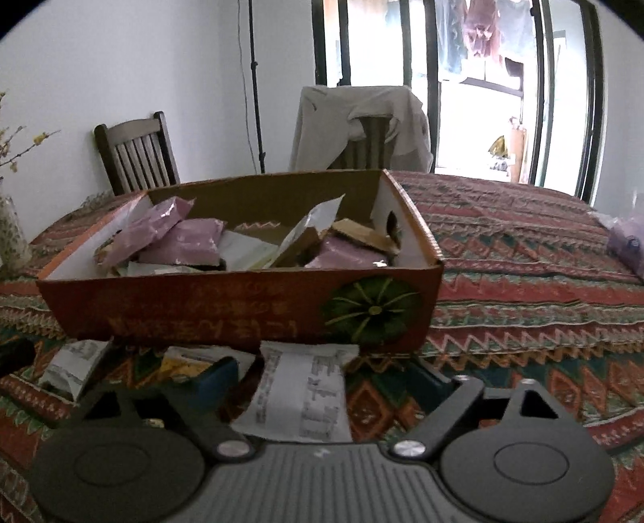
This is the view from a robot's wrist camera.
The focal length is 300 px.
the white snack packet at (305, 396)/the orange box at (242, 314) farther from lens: the orange box
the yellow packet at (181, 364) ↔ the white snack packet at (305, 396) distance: 7.6 cm
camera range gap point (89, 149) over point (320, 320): 45.1 cm
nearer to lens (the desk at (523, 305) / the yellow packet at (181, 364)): the yellow packet
